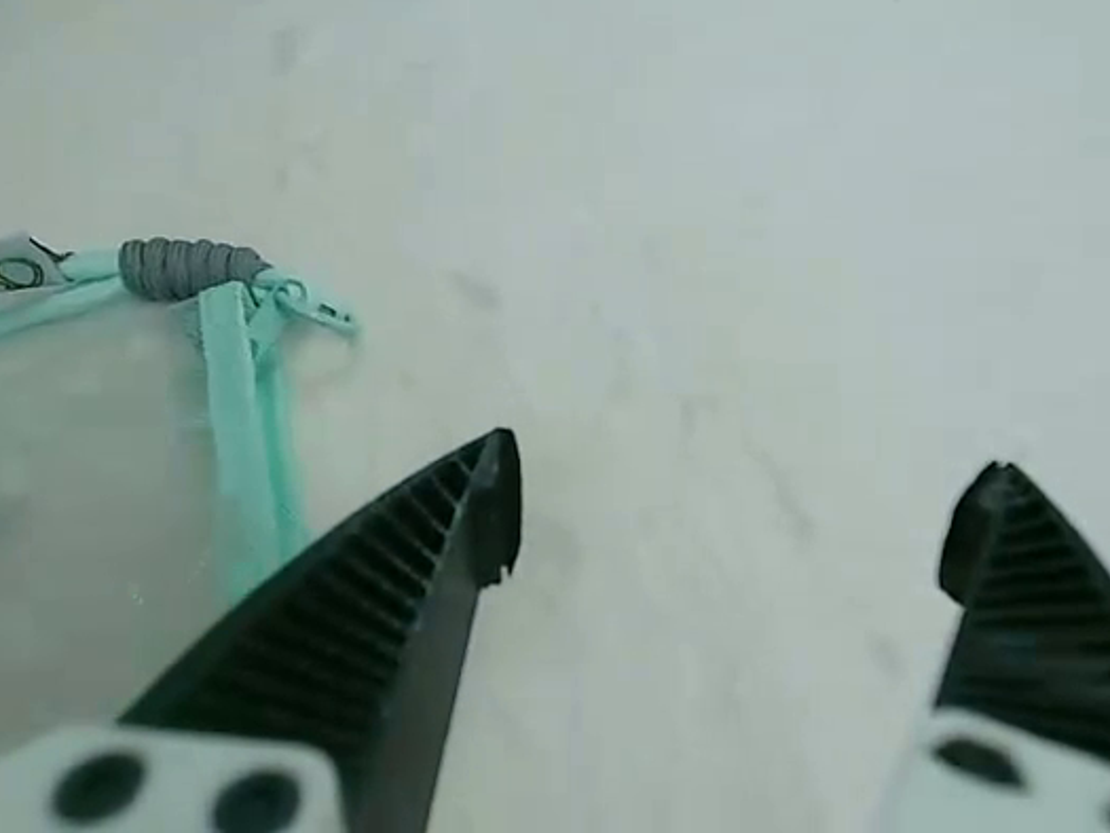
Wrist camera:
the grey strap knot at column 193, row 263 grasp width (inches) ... 0.6
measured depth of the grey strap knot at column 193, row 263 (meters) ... 0.246
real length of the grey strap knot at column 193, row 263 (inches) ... 1.5
